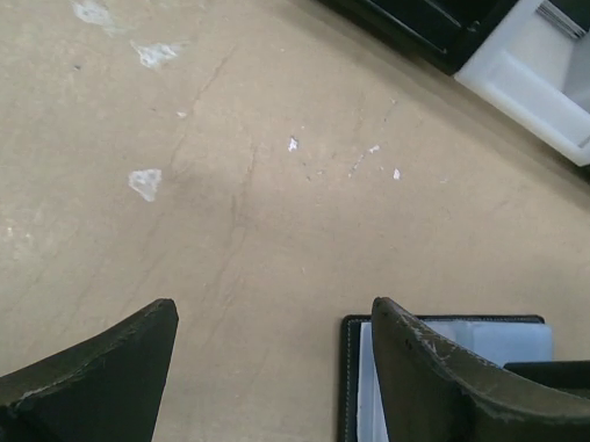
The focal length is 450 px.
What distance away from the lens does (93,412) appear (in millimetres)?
85

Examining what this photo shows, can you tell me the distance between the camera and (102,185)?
0.224 m

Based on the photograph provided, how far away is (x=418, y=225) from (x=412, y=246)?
0.047ft

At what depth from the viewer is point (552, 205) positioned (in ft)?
1.098

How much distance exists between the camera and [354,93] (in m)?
0.284

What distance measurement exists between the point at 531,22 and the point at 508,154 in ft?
0.353

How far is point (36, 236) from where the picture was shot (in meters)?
0.210

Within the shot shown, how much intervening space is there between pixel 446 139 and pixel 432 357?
9.48 inches

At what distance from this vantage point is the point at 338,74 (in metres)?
0.281

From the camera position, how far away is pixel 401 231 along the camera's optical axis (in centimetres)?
28.4

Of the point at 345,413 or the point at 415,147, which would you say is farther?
the point at 415,147

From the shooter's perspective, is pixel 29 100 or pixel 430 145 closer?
pixel 29 100

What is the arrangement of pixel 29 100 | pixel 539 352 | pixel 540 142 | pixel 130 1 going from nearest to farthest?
pixel 29 100 → pixel 130 1 → pixel 539 352 → pixel 540 142

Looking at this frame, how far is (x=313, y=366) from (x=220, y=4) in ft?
0.693

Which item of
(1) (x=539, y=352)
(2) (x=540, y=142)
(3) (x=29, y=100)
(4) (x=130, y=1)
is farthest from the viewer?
(2) (x=540, y=142)

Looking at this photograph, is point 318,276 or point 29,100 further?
point 318,276

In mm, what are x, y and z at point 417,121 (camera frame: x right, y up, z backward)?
(81, 66, -299)

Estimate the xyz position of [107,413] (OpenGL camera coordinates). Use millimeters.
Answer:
(-39, -40, -91)

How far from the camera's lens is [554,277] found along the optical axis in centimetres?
32.7

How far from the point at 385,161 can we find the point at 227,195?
0.104 m

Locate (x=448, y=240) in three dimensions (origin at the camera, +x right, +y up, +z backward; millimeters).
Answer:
(101, -13, -296)

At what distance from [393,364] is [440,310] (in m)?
0.185

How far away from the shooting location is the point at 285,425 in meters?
0.242
